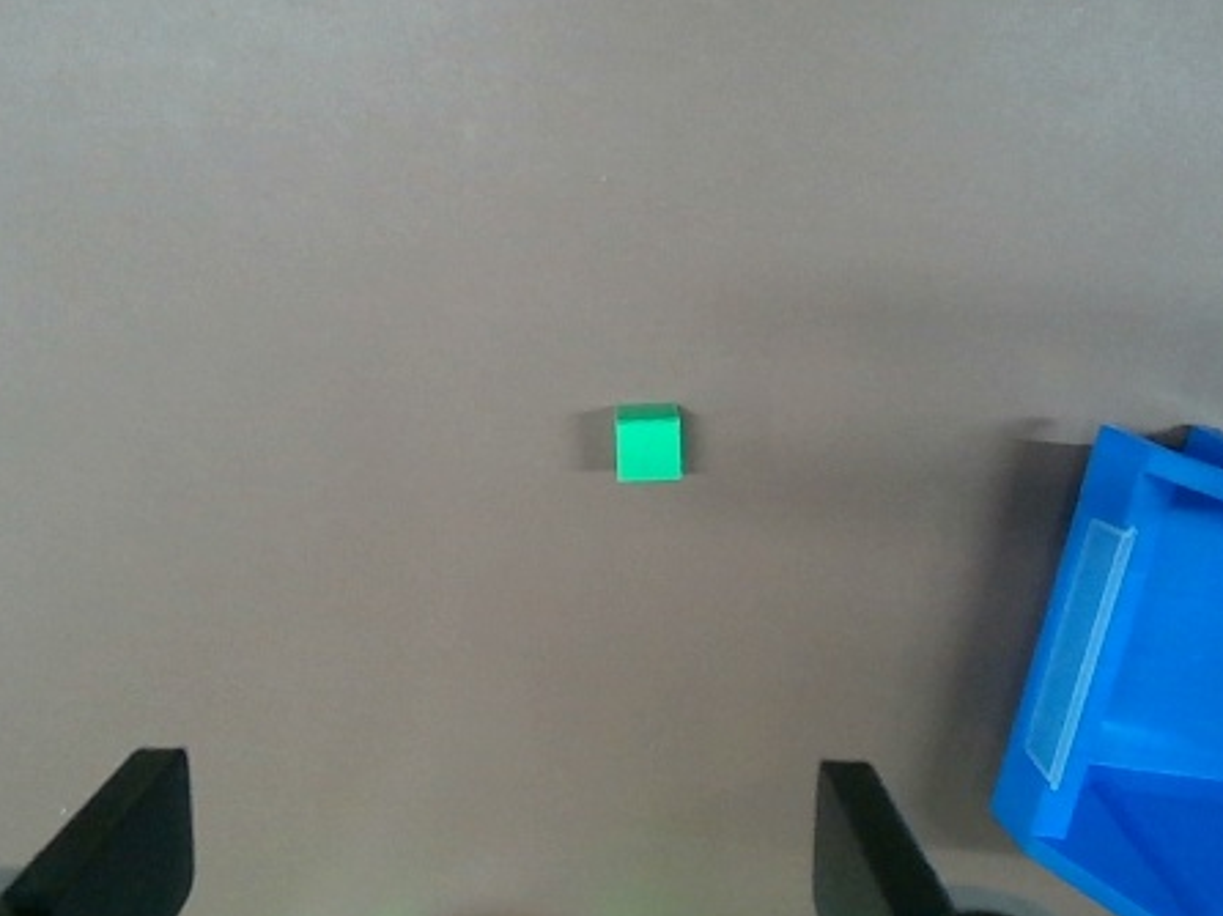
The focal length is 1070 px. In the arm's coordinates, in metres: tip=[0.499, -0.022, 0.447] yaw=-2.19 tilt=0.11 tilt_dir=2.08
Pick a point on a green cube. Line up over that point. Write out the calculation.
Green cube: at (651, 442)
Where the gripper would land: (590, 387)
Error right in the image: about 0.034 m
Error up in the image: about -0.027 m
Image right, in the arm's axes = (cos(yaw), sin(yaw)) = (cos(-2.19), sin(-2.19)) = (-0.580, -0.814)
Image up, in the arm's axes = (-sin(yaw), cos(yaw)) = (0.814, -0.580)
Move = error right * image right + error up * image up = 0.034 * (-0.580, -0.814) + (-0.027) * (0.814, -0.580) = (-0.042, -0.012) m
Target = tip + move = (0.499, -0.022) + (-0.042, -0.012) = (0.457, -0.034) m
Length of the move = sqrt((-0.042)^2 + (-0.012)^2) = 0.044 m
Lined up already (within 0.02 m)? 0.044 >= 0.02, so no
